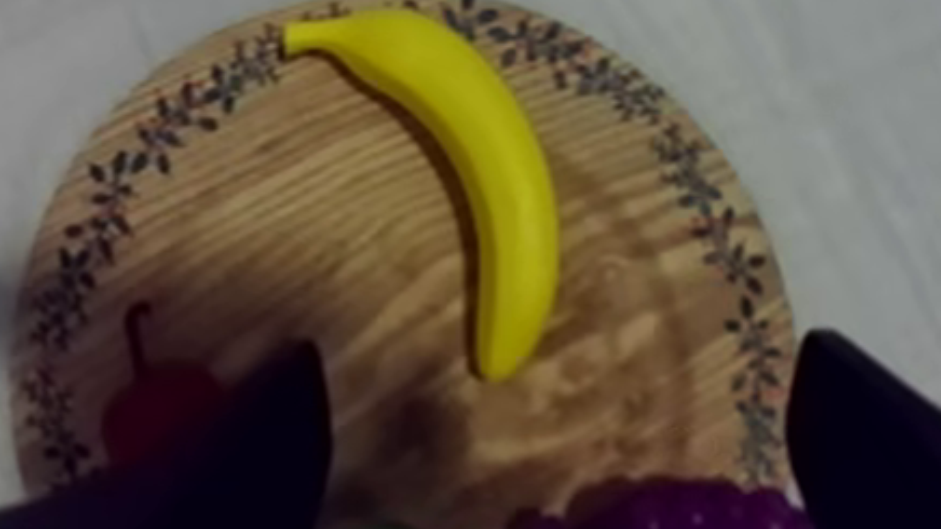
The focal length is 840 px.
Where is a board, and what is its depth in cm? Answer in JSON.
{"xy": [290, 225], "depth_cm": 31.6}
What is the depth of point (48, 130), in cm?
29.7
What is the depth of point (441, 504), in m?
0.31
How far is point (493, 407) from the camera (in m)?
0.33
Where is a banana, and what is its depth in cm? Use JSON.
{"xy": [471, 171], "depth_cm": 30.4}
